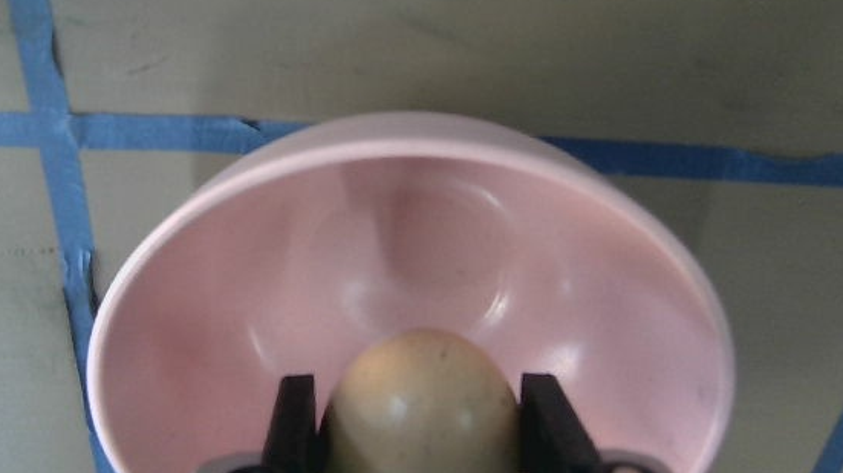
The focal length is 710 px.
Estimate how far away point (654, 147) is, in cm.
17.8
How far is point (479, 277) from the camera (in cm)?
19.0
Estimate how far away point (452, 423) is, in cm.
13.4
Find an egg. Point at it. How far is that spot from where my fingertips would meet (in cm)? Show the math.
Where the fingertips would meet: pixel (416, 417), depth ≈ 16.0 cm
Egg: pixel (421, 417), depth ≈ 13.4 cm
Ahead = object depth - fingertip depth = 13.4 - 16.0 = -2.6 cm
Right of the fingertips ≈ -0.1 cm
Down from the fingertips ≈ -1.0 cm
Total distance = sqrt(ahead^2 + right^2 + down^2) = sqrt((-2.6)^2 + (-0.1)^2 + (-1.0)^2) = 2.8 cm
